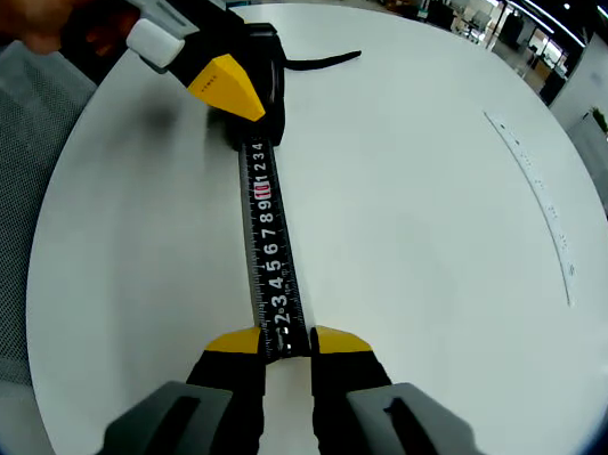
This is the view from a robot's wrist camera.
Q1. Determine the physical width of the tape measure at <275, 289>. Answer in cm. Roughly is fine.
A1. 2

